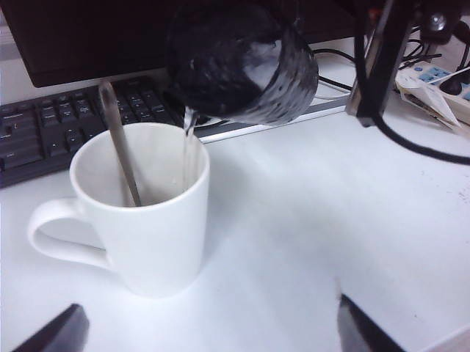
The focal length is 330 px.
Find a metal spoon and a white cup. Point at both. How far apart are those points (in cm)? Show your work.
Metal spoon: pixel (106, 92), depth ≈ 21.4 cm
White cup: pixel (152, 241), depth ≈ 21.0 cm
Offset in the image plane ≈ 10.0 cm
Depth offset = 21.4 - 21.0 = 0.4 cm
Straight-line distance = √(offset in the image plane² + depth offset²) = √(10.0² + 0.4²) = 10.0 cm
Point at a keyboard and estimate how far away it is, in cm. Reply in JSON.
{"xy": [45, 130], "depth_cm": 37.8}
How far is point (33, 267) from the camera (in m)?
0.289
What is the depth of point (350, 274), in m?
0.303
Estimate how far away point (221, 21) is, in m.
0.182
